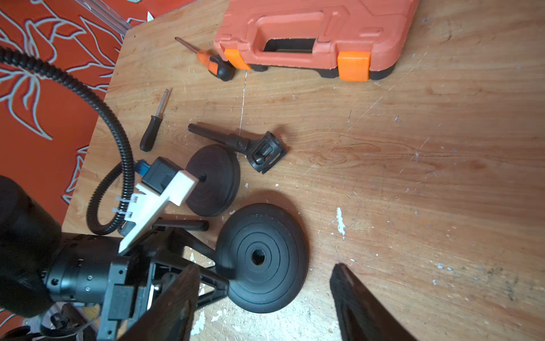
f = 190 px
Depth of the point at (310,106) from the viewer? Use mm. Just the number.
272

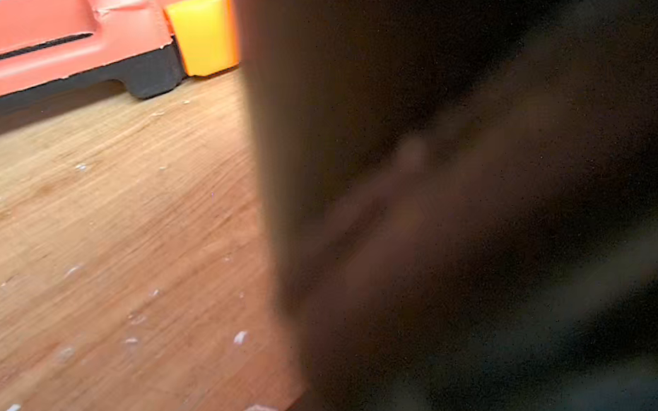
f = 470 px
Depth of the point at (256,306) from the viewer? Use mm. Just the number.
195

